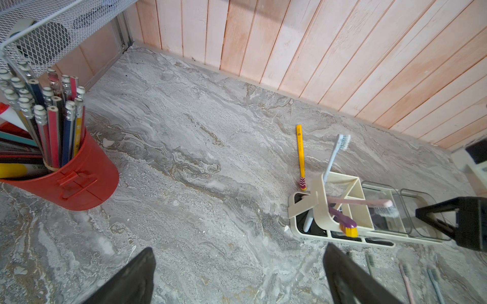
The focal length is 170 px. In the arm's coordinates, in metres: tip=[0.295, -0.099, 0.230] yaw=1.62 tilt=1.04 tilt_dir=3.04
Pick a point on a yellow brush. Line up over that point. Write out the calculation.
Yellow brush: pixel (298, 127)
Going straight down, the gripper lands at: (207, 262)
Gap right in the picture ≈ 0.215 m
Gap up in the picture ≈ 0.293 m
Picture right, in the arm's axes = (cos(yaw), sin(yaw)) = (cos(1.62), sin(1.62)) = (-0.049, 0.999)
Picture up, in the arm's axes = (-sin(yaw), cos(yaw)) = (-0.999, -0.049)
Move = gap right · picture right + gap up · picture up = 0.215 · (-0.049, 0.999) + 0.293 · (-0.999, -0.049) = (-0.303, 0.200) m
New position = tip + move = (0.295, -0.099) + (-0.303, 0.200) = (-0.008, 0.101) m
Length of the move = √((-0.303)² + 0.200²) = 0.363 m
Already lined up (within 0.02 m)? 0.363 ≥ 0.02, so no
